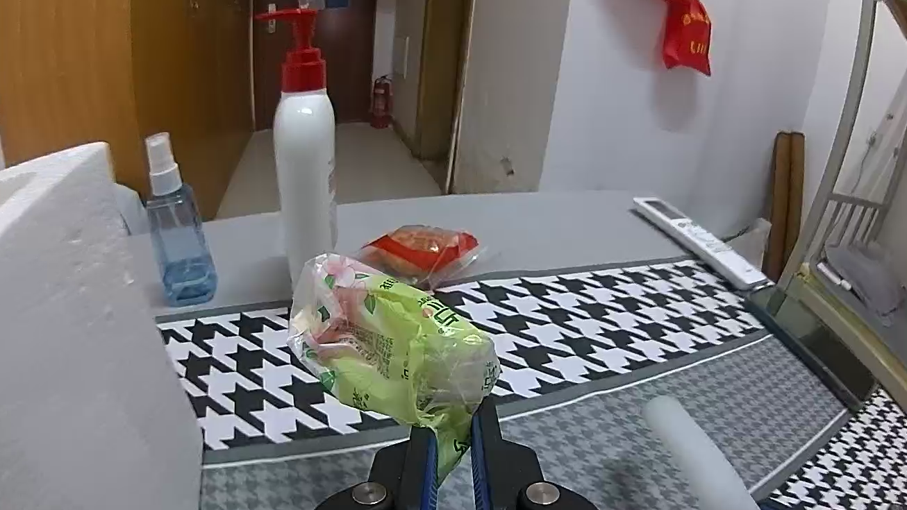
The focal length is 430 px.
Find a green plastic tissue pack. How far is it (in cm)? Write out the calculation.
Location: (378, 341)
Edges: (348, 404), (436, 297)
Size in the image = √((436 − 348)² + (404 − 297)²) = 139 px
Real size ≈ 4.2 cm
Distance = focal length × real size ÷ size in the image = 430 × 4.2 ÷ 139 = 13.0 cm
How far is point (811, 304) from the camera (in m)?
1.021
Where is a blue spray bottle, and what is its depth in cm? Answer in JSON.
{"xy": [185, 263], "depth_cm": 27.3}
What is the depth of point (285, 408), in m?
0.225
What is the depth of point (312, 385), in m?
0.241
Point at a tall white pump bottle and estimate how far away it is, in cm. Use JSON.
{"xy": [301, 125], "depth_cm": 22.3}
